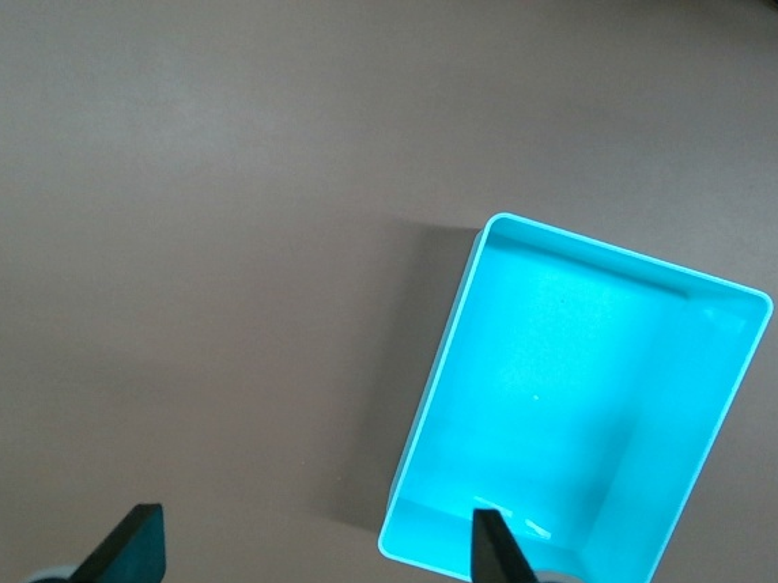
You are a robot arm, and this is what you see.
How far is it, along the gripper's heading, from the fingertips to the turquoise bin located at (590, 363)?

~14.4 in.

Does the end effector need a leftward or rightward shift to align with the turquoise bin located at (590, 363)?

Right.

